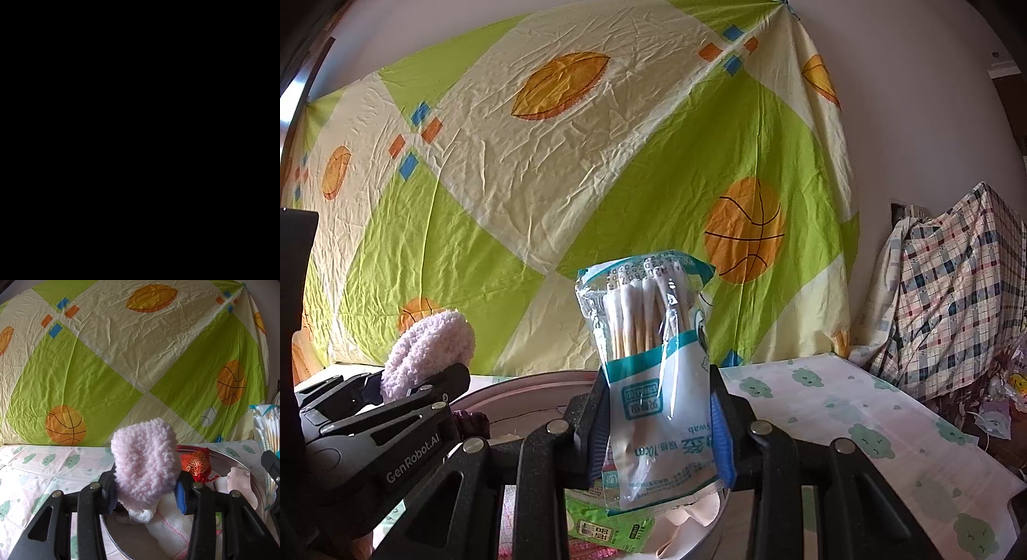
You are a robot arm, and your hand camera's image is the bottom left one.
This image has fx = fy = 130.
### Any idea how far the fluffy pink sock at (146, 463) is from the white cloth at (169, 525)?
0.119 m

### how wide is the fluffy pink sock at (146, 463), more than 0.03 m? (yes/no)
yes

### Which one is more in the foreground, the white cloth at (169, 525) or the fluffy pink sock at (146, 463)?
the fluffy pink sock

